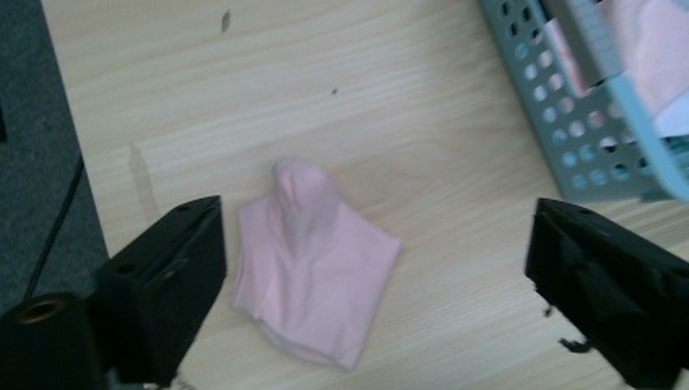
(1) What depth would a depth sensor at the camera report for the pink sock at pixel (314, 260)?
a) 22.1 cm
b) 43.5 cm
Solution: a) 22.1 cm
(2) Pixel (72, 158) is how far from the camera?
a) 84.3 cm
b) 58.2 cm
c) 122.1 cm
d) 176.9 cm
Solution: a) 84.3 cm
(3) what is distance between pixel (631, 59) and the light wooden table at pixel (390, 104)
a) 14.2 cm
b) 23.1 cm
Solution: a) 14.2 cm
(4) Quick one: depth of the light wooden table at pixel (390, 104)?
a) 36.6 cm
b) 23.8 cm
Solution: b) 23.8 cm
(5) What distance is pixel (631, 59) from the camera at?
a) 97.3 cm
b) 44.6 cm
c) 20.4 cm
Solution: c) 20.4 cm
(6) I'd like the distance from the camera to pixel (153, 163).
a) 42.4 cm
b) 22.3 cm
Solution: b) 22.3 cm
